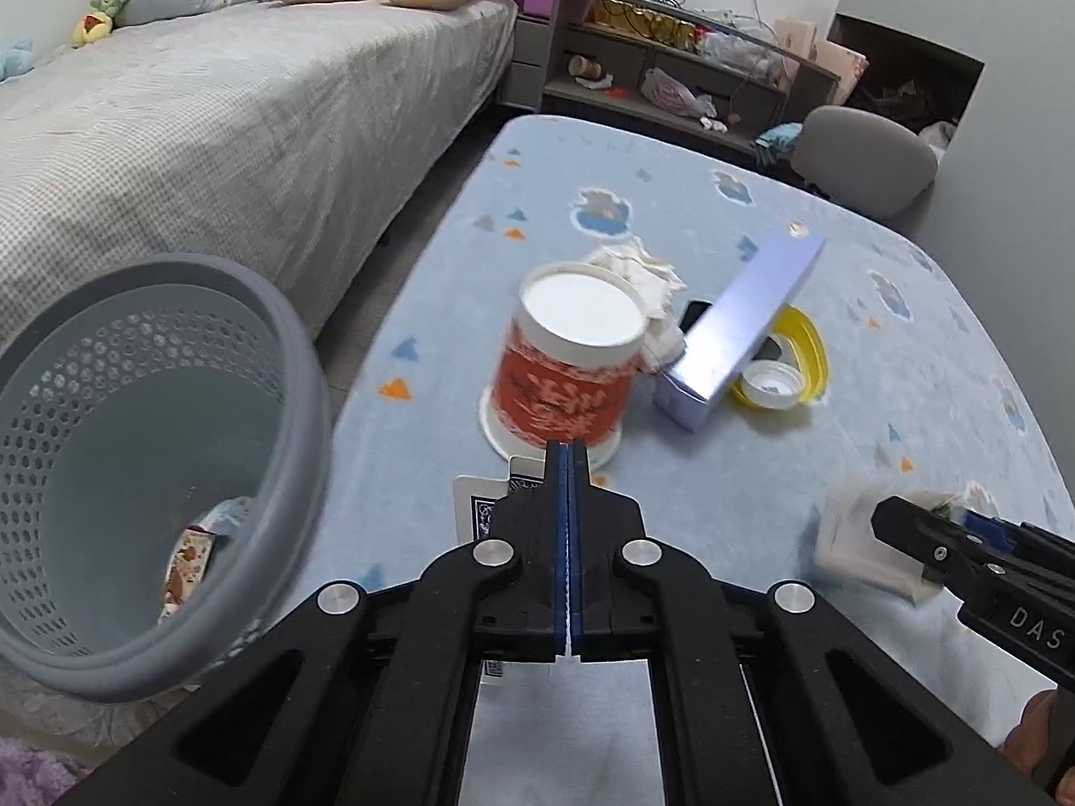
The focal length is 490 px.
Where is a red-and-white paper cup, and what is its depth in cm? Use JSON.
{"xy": [578, 328], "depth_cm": 18.4}
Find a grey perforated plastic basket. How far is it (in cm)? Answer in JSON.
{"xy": [166, 392], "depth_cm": 27.8}
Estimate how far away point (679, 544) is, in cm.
21.2
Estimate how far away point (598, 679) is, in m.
0.160
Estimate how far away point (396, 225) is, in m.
1.065
